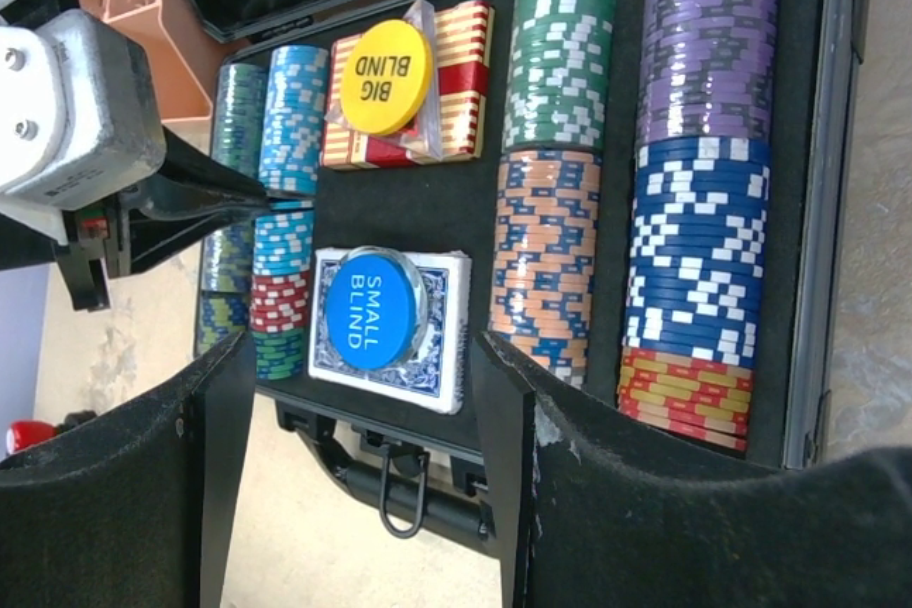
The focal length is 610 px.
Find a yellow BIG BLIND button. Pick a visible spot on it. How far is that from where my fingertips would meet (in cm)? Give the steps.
Where the fingertips would meet: pixel (362, 342), depth: about 15.0 cm
Yellow BIG BLIND button: pixel (389, 65), depth: about 26.2 cm
Forward = object depth - fingertip depth = 26.2 - 15.0 = 11.2 cm
Right of the fingertips: about 1.0 cm
Down from the fingertips: about -10.7 cm
Total distance = sqrt(forward^2 + right^2 + down^2) = sqrt(11.2^2 + 1.0^2 + (-10.7)^2) = 15.5 cm
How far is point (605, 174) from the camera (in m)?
0.220
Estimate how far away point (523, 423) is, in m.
0.099
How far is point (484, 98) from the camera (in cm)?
25.5
